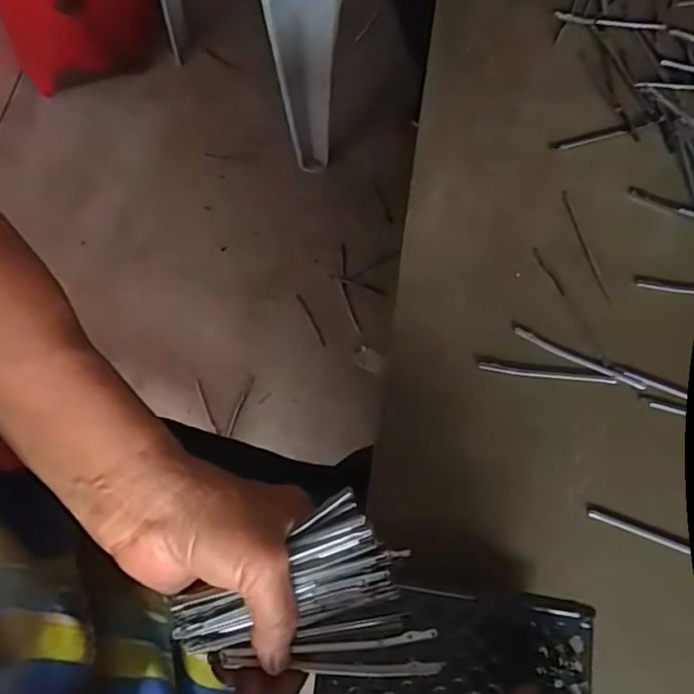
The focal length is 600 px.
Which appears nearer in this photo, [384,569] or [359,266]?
[384,569]

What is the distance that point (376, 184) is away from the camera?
1.081 meters

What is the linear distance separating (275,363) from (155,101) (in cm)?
58.3

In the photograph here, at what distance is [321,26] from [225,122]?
1.175 ft

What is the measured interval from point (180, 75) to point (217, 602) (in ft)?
3.628

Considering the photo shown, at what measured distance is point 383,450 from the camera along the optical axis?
1.470 ft

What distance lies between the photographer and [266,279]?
1031 mm

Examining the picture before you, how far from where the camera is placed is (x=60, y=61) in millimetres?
1014

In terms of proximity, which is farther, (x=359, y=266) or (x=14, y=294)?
(x=359, y=266)

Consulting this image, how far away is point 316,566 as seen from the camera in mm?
297

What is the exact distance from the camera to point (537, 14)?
0.569 m

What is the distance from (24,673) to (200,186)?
955 mm

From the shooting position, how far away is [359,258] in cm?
106.7

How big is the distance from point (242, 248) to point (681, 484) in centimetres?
79.7

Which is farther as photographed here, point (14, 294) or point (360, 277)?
point (360, 277)

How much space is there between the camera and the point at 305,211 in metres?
1.098

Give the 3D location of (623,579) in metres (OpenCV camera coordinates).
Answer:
(0.194, 0.163, 0.422)

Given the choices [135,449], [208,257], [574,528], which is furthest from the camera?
[208,257]

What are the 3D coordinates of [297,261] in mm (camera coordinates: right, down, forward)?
(-88, -150, 1053)

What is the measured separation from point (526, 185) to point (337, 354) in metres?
0.534

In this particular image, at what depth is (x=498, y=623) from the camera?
0.326 metres

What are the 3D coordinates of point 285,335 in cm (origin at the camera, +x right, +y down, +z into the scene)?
(-10.2, -2.0, 99.5)

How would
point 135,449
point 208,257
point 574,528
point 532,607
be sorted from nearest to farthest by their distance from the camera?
point 135,449, point 532,607, point 574,528, point 208,257
